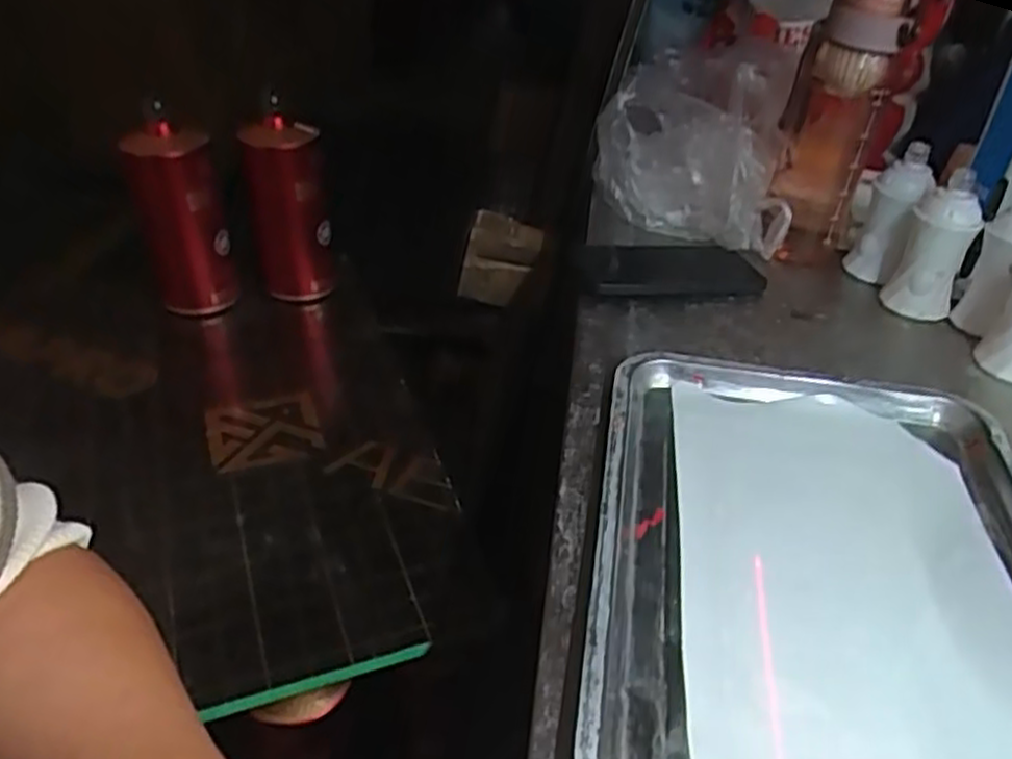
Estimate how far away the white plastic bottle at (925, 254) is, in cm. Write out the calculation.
Edge pixels: (970, 167), (907, 318)
True size ~ 13.7 cm
Apparent size = sqrt((970 - 907)**2 + (318 - 167)**2) = 164 px
Focal length ~ 810 px
Depth = focal length * true size / apparent size = 810 * 13.7 / 164 = 67.7 cm
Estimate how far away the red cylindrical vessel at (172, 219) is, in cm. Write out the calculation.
Edge pixels: (153, 95), (208, 316)
True size ~ 23.8 cm
Apparent size = sqrt((208 - 153)**2 + (316 - 95)**2) = 228 px
Depth = focal length * true size / apparent size = 810 * 23.8 / 228 = 84.6 cm
